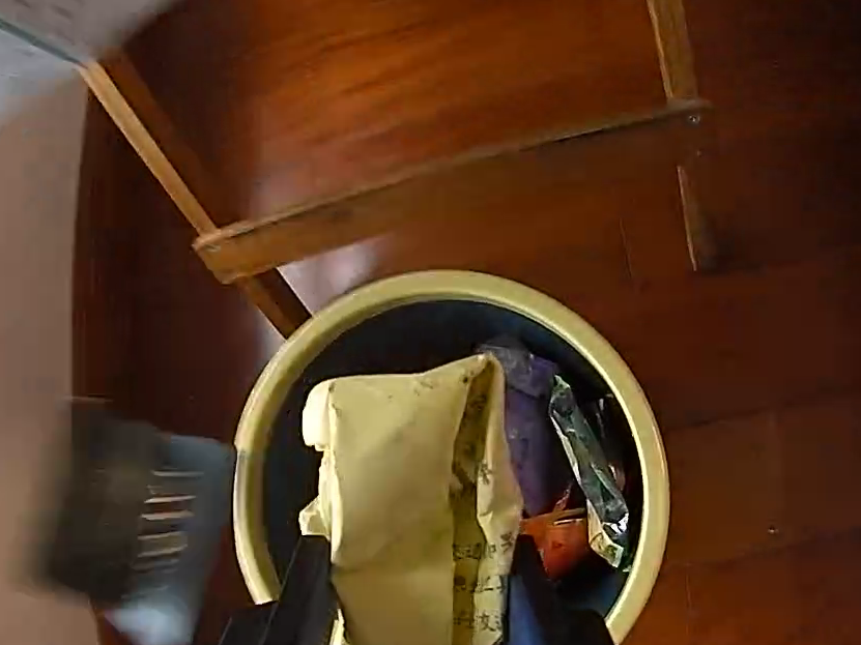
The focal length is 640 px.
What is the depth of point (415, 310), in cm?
35.0
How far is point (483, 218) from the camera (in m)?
0.60
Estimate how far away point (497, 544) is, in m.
0.12
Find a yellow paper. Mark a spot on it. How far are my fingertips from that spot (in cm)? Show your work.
Where the fingertips would meet: at (423, 555), depth ≈ 12.9 cm
Yellow paper: at (415, 508), depth ≈ 11.6 cm
Forward = object depth - fingertip depth = 11.6 - 12.9 = -1.3 cm
Right of the fingertips ≈ -0.1 cm
Down from the fingertips ≈ -1.3 cm
Distance = sqrt(forward^2 + right^2 + down^2) = sqrt((-1.3)^2 + (-0.1)^2 + (-1.3)^2) = 1.8 cm
